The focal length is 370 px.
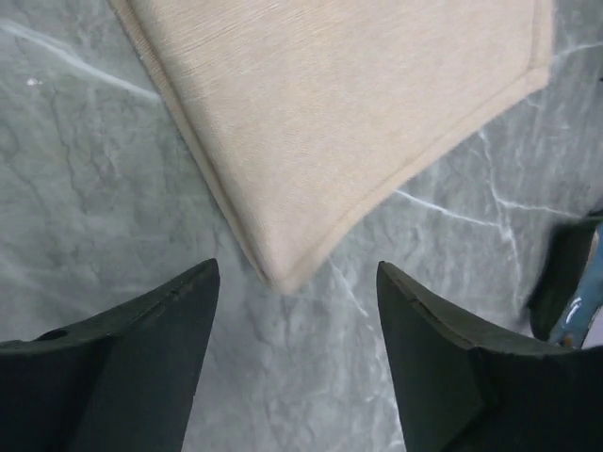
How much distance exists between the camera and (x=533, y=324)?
0.398 m

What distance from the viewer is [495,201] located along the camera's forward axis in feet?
0.973

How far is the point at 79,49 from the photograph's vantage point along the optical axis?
0.381 ft

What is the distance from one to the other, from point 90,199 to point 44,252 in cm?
2.4

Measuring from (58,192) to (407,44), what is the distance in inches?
6.82

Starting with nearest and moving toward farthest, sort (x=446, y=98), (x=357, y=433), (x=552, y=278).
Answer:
(x=446, y=98) → (x=357, y=433) → (x=552, y=278)

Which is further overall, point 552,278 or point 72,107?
point 552,278

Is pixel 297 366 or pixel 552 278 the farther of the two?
pixel 552 278

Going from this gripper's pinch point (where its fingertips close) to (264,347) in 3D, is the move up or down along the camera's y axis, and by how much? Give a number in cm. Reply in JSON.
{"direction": "down", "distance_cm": 5.0}

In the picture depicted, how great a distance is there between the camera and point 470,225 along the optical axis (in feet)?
0.942

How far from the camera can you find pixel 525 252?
36.3 centimetres

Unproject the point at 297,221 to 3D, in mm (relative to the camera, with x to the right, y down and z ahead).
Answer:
(-6, -1, 187)

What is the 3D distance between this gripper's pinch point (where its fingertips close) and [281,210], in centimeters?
4.0

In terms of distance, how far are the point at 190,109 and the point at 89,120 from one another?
3.5cm

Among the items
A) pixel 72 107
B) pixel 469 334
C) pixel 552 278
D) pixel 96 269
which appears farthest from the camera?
pixel 552 278

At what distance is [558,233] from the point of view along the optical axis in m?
0.387

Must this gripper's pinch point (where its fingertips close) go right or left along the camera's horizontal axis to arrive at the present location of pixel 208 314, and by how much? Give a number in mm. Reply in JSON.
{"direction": "left", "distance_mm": 32}

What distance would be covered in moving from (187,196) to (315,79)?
0.077 m

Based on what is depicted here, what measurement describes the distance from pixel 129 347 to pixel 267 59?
12.0cm

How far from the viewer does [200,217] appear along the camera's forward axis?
0.158 meters

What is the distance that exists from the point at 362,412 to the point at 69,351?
0.272 m

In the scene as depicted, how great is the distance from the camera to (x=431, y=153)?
0.759ft

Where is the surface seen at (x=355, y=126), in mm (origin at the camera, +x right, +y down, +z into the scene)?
(24, -50, 190)

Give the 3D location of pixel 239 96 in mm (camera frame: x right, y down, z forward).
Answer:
(-28, -52, 150)

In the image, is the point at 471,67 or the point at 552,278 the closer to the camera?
the point at 471,67

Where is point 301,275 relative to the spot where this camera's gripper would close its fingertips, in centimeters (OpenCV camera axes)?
(0.1, 0.9, 5.0)

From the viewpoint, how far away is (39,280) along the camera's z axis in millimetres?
131
